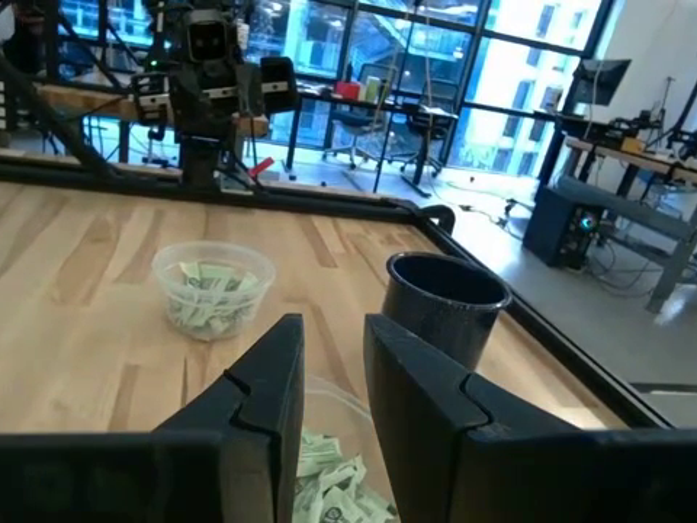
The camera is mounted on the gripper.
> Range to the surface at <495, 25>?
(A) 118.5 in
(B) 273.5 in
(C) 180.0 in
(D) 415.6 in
(C)
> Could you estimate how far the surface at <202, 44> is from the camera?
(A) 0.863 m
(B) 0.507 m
(B)
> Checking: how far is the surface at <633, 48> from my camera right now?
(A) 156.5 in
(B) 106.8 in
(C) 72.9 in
(A)
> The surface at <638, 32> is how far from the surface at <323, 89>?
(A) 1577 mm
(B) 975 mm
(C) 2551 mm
(C)
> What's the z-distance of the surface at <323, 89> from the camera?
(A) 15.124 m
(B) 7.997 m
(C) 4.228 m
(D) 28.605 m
(C)
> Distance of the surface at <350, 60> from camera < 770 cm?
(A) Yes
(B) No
(A)
